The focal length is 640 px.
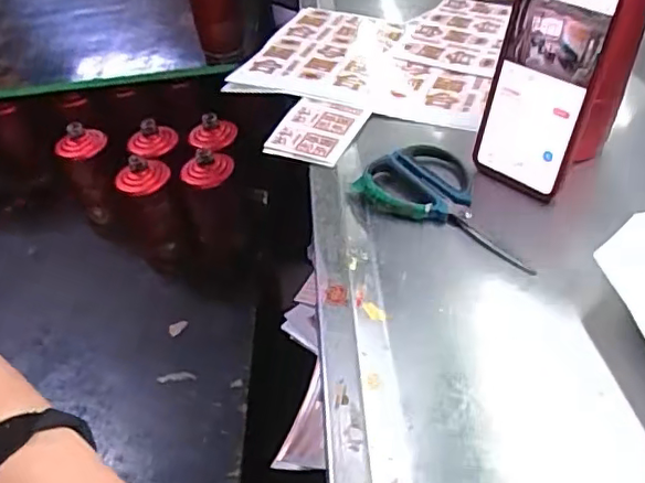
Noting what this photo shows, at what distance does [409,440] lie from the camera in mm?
367

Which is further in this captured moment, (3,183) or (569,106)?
(3,183)

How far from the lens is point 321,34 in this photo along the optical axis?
75.7cm

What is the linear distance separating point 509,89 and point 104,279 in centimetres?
77.7

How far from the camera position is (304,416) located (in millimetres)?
713

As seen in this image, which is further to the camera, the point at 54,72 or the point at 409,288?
the point at 54,72

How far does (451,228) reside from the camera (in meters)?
0.50

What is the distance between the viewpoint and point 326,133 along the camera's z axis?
1.968ft

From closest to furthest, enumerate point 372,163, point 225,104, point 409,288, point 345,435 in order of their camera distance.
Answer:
1. point 345,435
2. point 409,288
3. point 372,163
4. point 225,104

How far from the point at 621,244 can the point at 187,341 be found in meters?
0.67

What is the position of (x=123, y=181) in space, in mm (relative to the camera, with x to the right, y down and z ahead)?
(-291, -88, 947)

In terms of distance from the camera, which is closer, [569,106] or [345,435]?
[345,435]

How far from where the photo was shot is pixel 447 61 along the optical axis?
71.4cm

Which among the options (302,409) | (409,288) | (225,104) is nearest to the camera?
(409,288)

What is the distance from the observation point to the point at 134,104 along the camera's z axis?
1138 millimetres

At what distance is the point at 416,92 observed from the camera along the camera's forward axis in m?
0.67

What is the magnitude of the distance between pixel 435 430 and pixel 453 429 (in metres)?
0.01

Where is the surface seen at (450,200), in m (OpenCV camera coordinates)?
(0.102, -0.033, 0.511)

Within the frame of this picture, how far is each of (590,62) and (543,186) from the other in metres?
0.10

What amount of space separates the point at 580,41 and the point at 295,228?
0.79 meters

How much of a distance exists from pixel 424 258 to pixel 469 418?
13.8 centimetres

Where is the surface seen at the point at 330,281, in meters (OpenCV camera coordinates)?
(0.006, 0.029, 0.459)

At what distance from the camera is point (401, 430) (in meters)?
0.37
